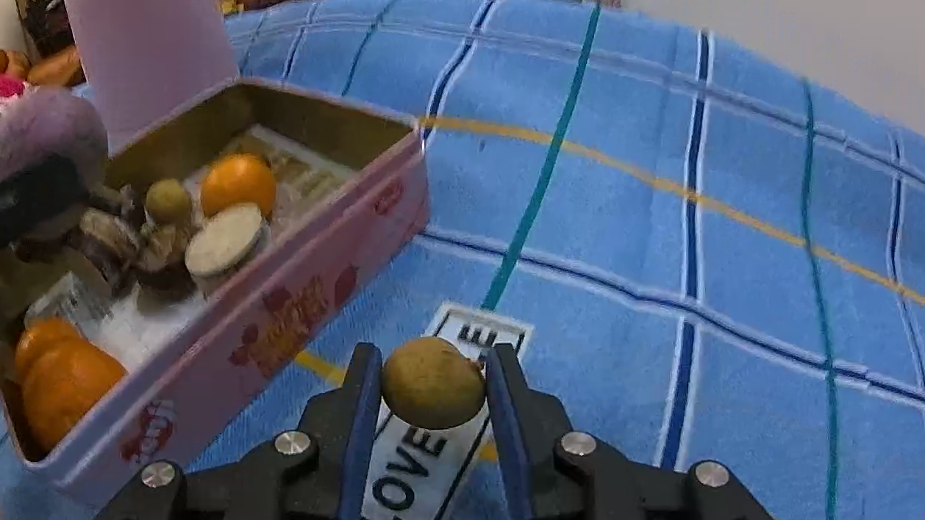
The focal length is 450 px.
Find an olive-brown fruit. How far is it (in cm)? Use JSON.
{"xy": [434, 381], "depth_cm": 11.5}
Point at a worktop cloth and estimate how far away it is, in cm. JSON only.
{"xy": [756, 189], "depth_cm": 20.2}
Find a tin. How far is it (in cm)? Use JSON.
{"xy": [279, 315], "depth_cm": 14.4}
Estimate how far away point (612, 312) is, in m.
0.163
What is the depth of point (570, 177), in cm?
21.6
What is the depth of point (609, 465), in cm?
7.0
